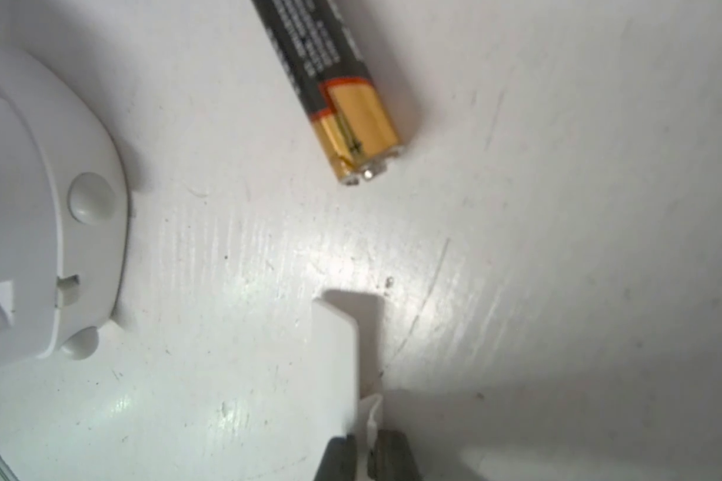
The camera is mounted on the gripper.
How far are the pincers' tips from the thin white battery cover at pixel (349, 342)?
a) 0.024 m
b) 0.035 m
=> a
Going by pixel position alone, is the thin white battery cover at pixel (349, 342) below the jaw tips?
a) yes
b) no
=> b
